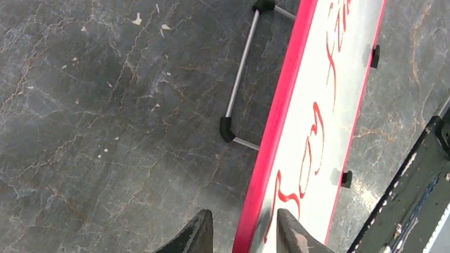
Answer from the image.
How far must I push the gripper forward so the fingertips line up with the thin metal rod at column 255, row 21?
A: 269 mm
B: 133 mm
A
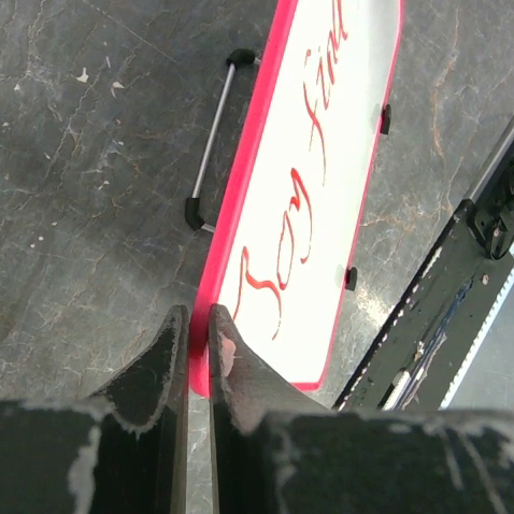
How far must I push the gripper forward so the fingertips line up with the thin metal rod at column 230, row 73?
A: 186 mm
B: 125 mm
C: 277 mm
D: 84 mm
C
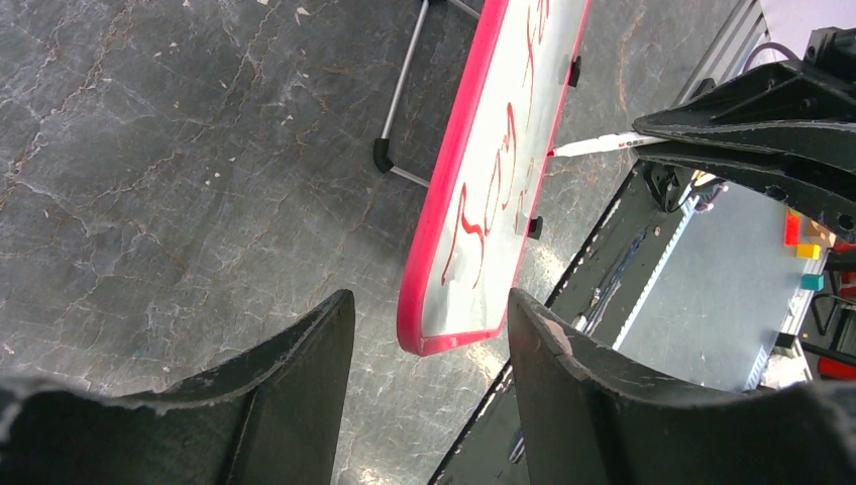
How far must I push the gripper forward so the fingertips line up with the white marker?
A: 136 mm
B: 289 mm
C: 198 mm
A
